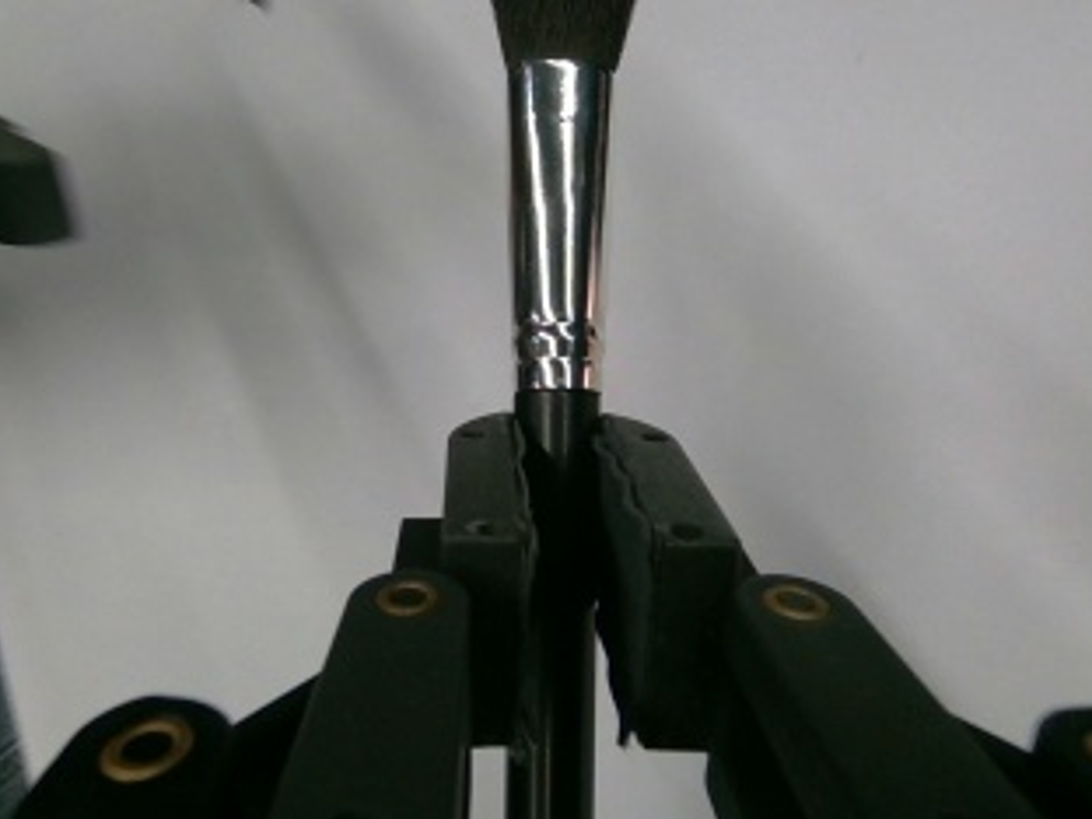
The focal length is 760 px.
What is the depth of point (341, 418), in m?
0.211
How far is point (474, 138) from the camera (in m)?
0.239
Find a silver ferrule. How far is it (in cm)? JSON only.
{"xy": [558, 89], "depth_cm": 8.9}
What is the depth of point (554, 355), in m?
0.095
